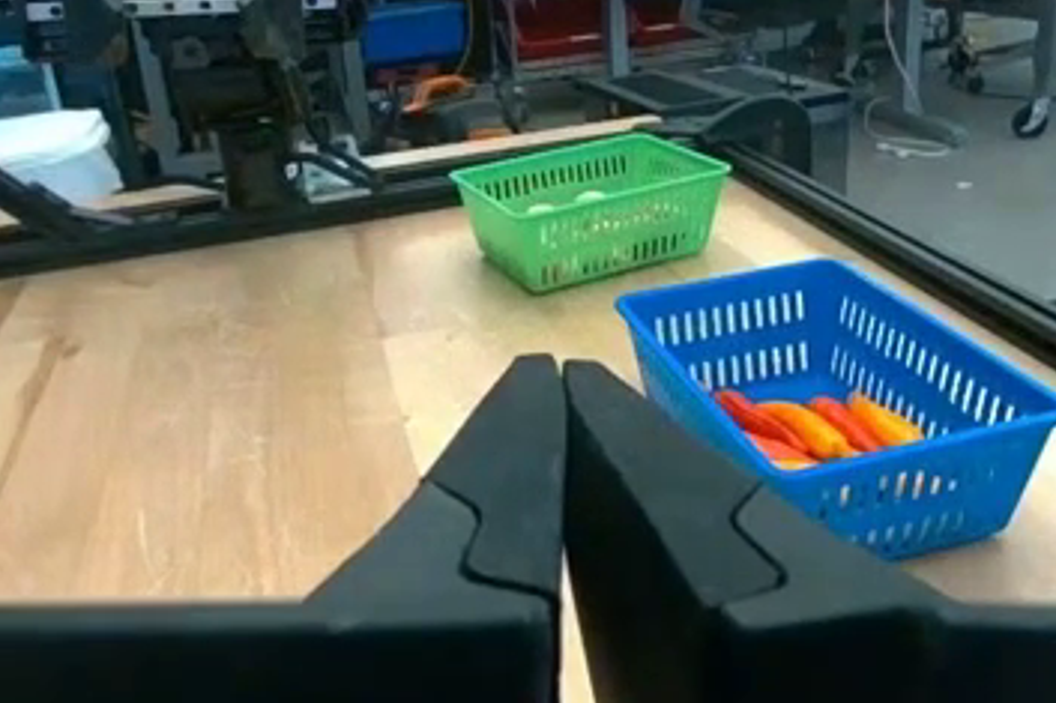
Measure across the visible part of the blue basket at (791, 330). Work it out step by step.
Real span ≈ 16.3 cm
Opposite edges: (661, 287), (1016, 505)
Span in the image = sqrt((1016 - 661)^2 + (505 - 287)^2) = 417 px
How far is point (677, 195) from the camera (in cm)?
59.5
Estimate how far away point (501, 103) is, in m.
3.122
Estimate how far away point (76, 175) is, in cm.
214.5
